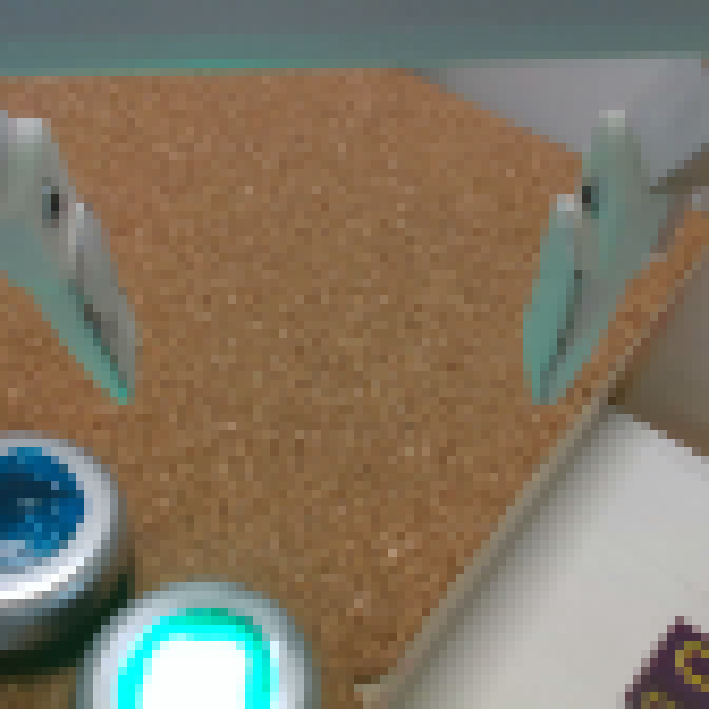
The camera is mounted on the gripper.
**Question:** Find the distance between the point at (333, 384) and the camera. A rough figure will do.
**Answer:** It's 0.38 m away.

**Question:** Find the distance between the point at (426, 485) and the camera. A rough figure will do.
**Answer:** It's 0.35 m away.

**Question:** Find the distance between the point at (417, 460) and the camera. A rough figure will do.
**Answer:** It's 0.36 m away.

